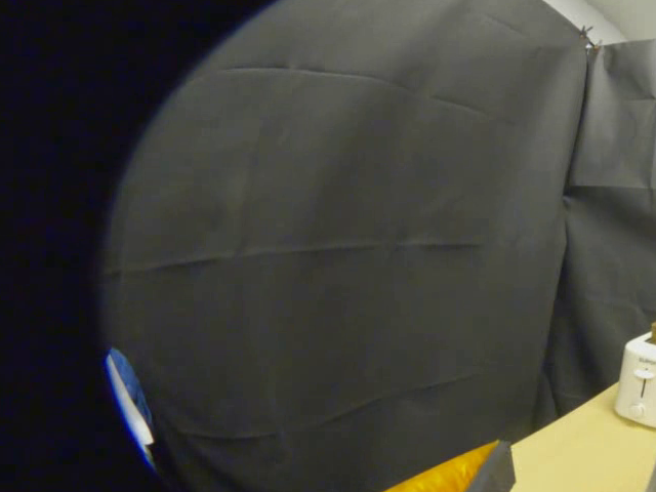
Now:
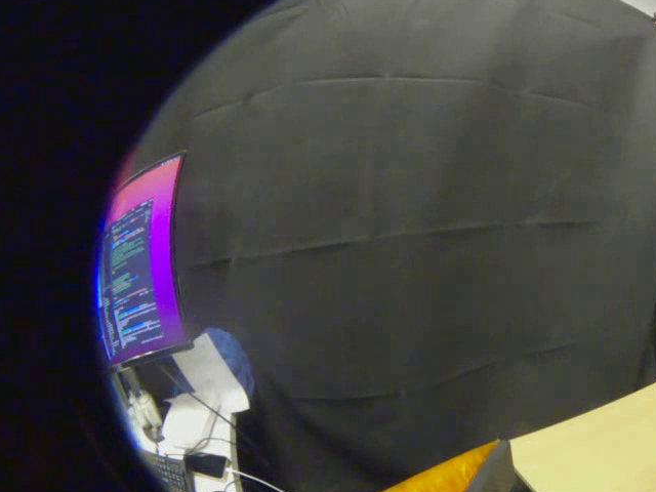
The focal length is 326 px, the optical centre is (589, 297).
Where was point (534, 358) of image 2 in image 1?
[419, 394]
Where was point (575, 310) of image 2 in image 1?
[461, 340]
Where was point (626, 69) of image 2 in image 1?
[538, 81]
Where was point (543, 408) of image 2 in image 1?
[436, 447]
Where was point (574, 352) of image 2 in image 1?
[462, 386]
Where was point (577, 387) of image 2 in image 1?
[469, 424]
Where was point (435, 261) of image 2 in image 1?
[309, 286]
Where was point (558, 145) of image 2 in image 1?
[451, 157]
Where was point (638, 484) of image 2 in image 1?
out of view
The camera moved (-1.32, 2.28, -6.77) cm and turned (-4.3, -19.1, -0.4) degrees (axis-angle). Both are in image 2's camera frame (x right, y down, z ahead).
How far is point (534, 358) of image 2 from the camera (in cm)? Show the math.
In image 1: (419, 394)
Lens distortion: too large to triangulate
Estimated depth ≈ 88.0 cm
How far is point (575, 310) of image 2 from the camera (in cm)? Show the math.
In image 1: (461, 340)
Lens distortion: too large to triangulate
Estimated depth ≈ 93.1 cm
